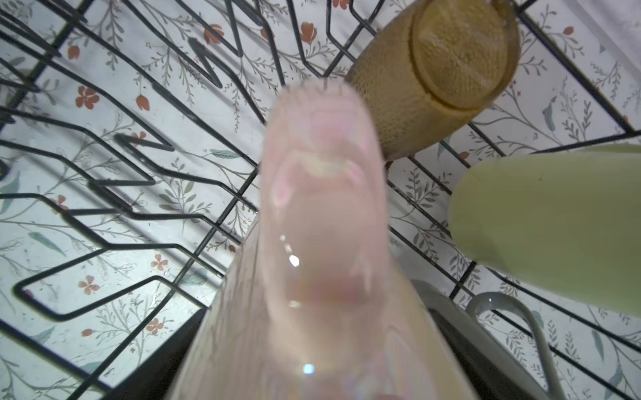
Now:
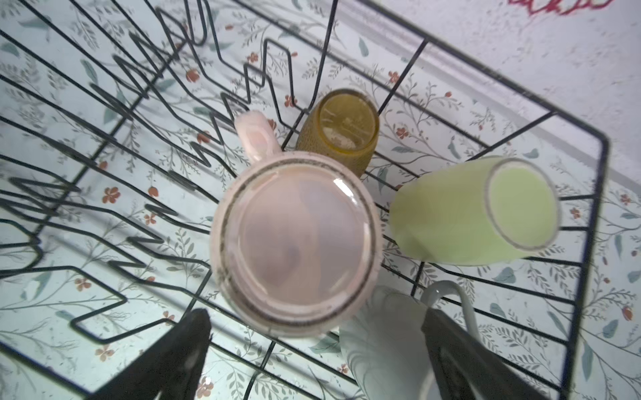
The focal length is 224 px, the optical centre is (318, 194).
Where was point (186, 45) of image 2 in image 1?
out of view
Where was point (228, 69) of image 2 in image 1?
out of view
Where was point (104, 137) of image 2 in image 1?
[72, 7]
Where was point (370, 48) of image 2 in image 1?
out of view
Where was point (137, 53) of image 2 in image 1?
out of view
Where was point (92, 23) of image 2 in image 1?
out of view
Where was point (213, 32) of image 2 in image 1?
out of view
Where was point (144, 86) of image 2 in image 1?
out of view
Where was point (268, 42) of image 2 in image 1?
out of view
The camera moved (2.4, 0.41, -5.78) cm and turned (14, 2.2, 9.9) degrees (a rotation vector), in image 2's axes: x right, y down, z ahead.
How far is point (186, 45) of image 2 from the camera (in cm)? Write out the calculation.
In image 1: out of view, so can't triangulate
Depth ≈ 27.1 cm
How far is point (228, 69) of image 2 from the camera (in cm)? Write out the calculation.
In image 1: out of view, so can't triangulate
Depth ≈ 27.2 cm
